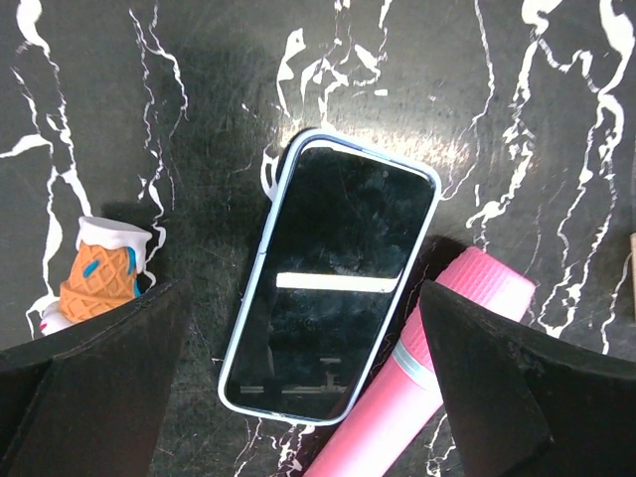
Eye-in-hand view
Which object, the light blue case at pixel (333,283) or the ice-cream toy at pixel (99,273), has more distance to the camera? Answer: light blue case
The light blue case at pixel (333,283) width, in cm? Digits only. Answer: 7.6
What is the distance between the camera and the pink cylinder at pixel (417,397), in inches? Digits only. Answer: 7.5
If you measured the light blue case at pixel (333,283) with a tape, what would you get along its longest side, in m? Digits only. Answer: 0.152
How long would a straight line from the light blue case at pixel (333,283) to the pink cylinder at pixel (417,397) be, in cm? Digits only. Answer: 7.0
